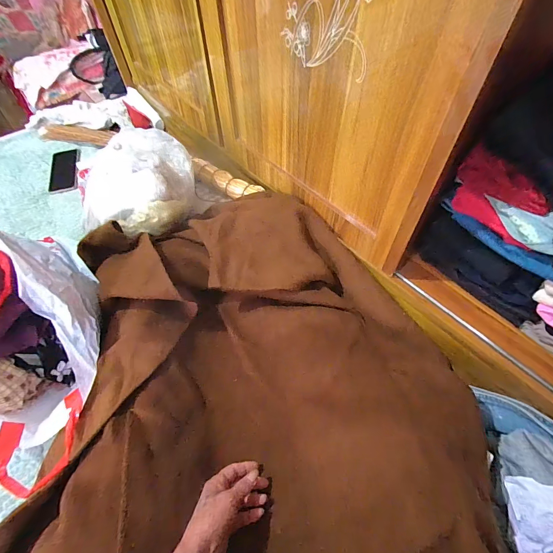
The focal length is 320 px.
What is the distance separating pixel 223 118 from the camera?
2.537ft

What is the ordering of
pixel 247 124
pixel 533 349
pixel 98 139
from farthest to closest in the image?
pixel 98 139 → pixel 247 124 → pixel 533 349

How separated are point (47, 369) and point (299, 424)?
0.422 metres

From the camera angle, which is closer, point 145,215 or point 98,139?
point 145,215

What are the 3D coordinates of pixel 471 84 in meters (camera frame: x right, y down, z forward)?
(0.206, -0.202, 0.336)

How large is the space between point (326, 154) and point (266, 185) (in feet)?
0.712

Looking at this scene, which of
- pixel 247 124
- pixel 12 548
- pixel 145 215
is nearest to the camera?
pixel 12 548

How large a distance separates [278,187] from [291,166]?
70 mm

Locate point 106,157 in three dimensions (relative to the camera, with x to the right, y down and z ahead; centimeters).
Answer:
(-32.2, -22.6, 60.2)

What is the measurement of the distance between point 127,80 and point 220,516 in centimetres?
128.5

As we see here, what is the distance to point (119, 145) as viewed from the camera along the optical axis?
25.94 inches

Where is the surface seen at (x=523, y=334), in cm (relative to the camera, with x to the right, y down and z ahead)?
(42.0, 9.9, 54.0)

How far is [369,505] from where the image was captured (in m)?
0.374

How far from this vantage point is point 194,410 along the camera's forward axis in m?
0.514

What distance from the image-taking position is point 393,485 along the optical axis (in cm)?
37.3

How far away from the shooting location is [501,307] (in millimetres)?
553

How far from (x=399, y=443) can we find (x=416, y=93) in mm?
437

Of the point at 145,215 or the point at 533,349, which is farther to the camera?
the point at 145,215

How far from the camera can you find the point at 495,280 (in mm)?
527

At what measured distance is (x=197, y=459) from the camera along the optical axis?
46.3 centimetres

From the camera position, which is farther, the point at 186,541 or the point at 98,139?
the point at 98,139

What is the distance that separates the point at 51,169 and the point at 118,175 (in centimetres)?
49.9

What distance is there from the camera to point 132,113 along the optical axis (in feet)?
3.652
